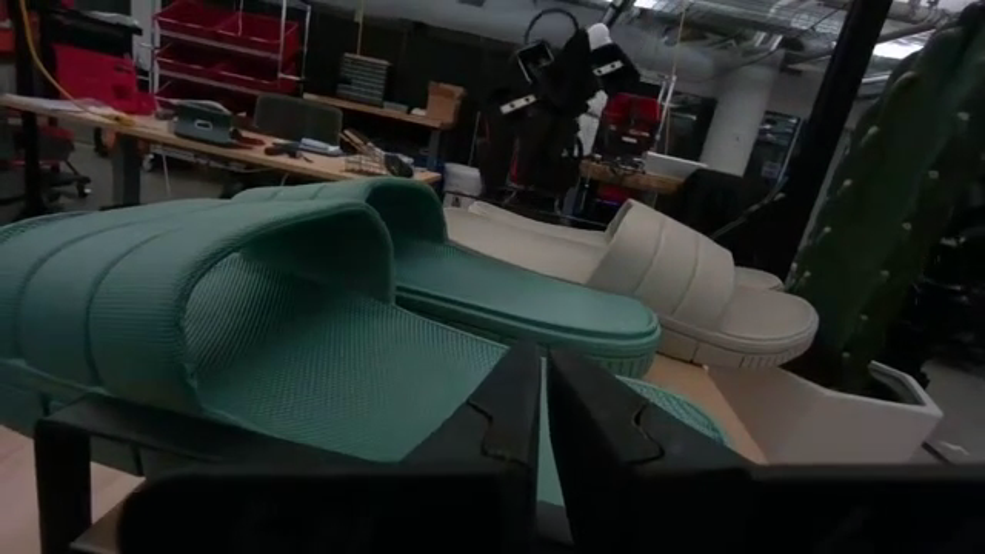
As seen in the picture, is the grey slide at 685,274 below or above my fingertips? Above
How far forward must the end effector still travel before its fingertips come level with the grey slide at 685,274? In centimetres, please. Around 17.3 cm
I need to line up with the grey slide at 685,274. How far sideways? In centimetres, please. 9.8 cm right
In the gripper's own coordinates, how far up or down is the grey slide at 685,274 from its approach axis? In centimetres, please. 3.8 cm down
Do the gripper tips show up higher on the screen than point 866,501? Yes
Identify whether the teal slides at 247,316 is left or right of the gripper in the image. Left
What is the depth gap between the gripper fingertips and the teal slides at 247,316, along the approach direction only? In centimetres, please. Around 5.2 cm
